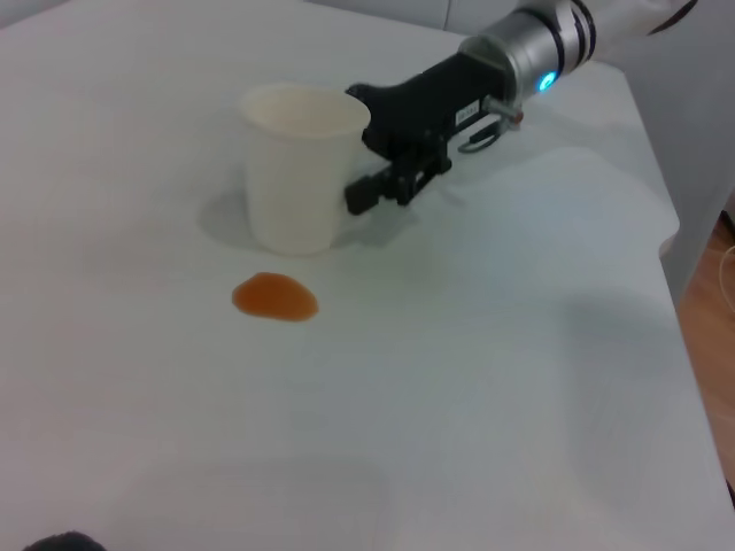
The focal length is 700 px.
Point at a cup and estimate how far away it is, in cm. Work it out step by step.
Position in the image: (296, 177)
Edges: (304, 85), (304, 254)
Apparent span = 254 - 85 = 169 px
Physical span ≈ 9.7 cm
Distance from the camera = focal length * physical span / apparent span = 700 * 9.7 / 169 = 40.2 cm
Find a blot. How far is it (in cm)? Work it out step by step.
Position in the image: (269, 295)
Edges: (235, 289), (315, 302)
Apparent span = sqrt((315 - 235)^2 + (302 - 289)^2) = 81 px
Physical span ≈ 4.3 cm
Distance from the camera = focal length * physical span / apparent span = 700 * 4.3 / 81 = 37.2 cm
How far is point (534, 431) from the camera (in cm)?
32.4
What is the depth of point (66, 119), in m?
0.50
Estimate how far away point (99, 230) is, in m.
0.40
